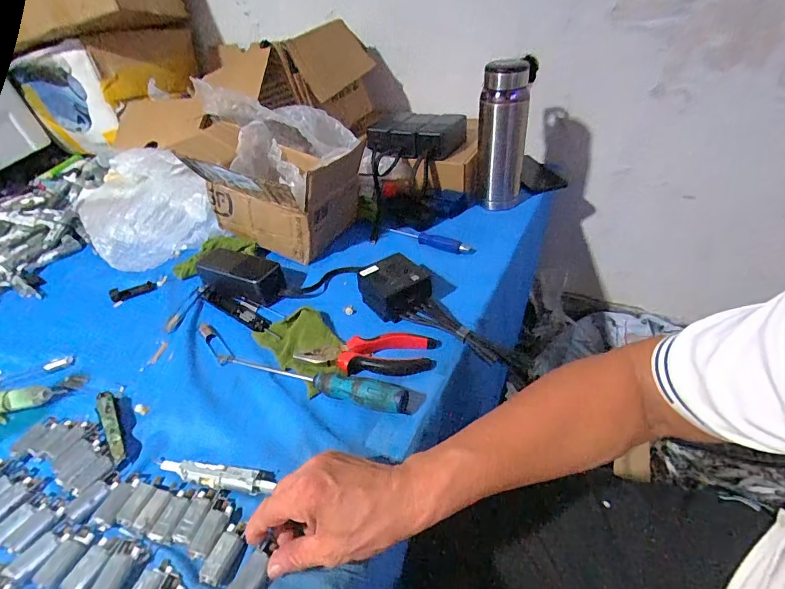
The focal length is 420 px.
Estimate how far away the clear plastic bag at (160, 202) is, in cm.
79.5
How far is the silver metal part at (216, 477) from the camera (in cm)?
39.2
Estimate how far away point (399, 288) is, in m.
0.542
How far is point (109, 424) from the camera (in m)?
0.438
